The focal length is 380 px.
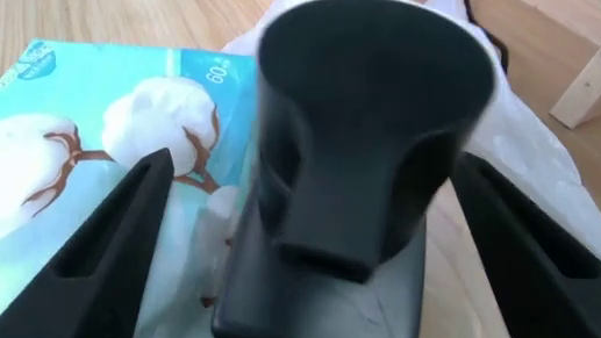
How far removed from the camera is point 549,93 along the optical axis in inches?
10.49

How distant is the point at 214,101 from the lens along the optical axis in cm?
14.6

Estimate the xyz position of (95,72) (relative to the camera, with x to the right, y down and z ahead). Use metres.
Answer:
(-0.076, -0.036, 0.139)

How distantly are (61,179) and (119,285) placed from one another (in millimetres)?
47

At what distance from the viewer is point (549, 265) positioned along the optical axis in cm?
8.1

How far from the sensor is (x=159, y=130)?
132 millimetres

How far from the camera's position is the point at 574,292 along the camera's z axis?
7.4 centimetres

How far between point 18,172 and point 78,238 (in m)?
0.04

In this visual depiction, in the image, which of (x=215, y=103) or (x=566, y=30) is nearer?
(x=215, y=103)

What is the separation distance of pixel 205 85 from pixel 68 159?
5.8cm

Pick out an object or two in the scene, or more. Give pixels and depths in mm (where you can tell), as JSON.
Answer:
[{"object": "bottle", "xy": [371, 148]}, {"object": "pack", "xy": [56, 148], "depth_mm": 111}]

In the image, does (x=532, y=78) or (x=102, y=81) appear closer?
(x=102, y=81)

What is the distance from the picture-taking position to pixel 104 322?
0.234 feet

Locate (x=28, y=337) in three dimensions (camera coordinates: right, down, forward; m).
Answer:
(-0.046, 0.028, 0.060)

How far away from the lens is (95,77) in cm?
13.7

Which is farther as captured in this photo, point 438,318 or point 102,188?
point 438,318

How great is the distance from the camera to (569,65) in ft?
0.91

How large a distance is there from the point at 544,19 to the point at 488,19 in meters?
0.04
